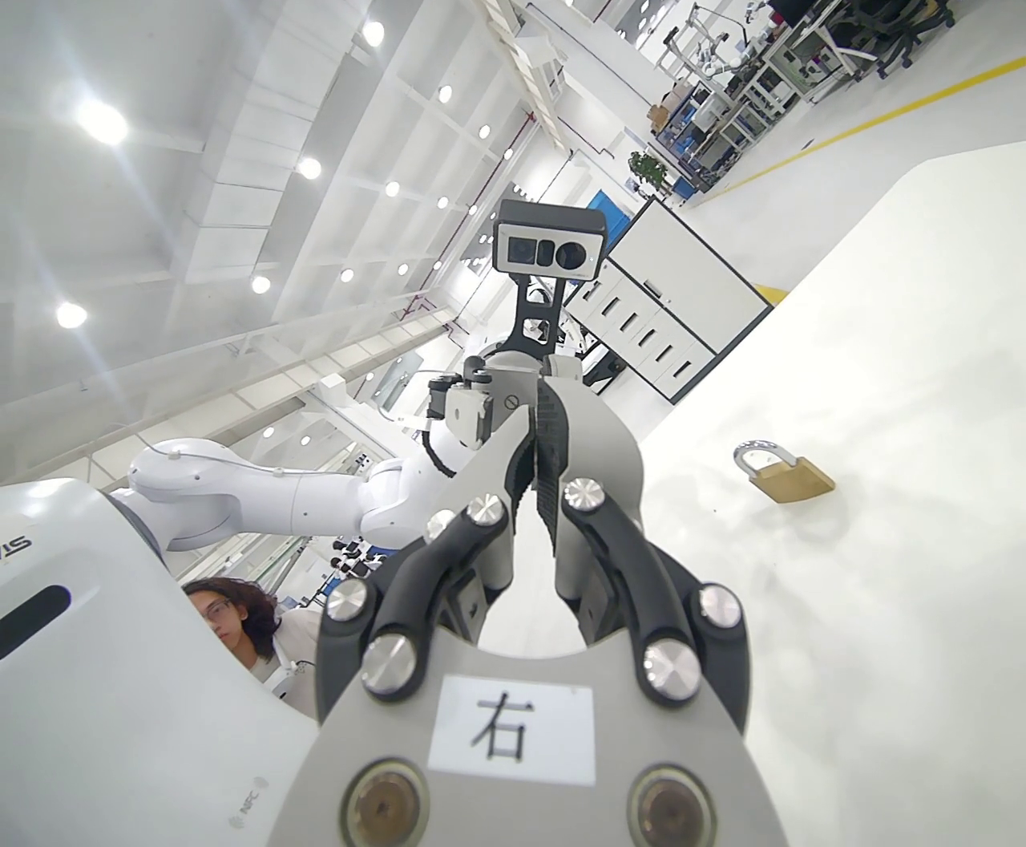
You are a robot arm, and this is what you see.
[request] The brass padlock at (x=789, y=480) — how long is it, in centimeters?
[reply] 6.2 cm
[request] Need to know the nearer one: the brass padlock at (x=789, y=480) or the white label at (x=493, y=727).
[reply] The white label
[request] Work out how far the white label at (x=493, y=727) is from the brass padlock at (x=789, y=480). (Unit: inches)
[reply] 11.6 in
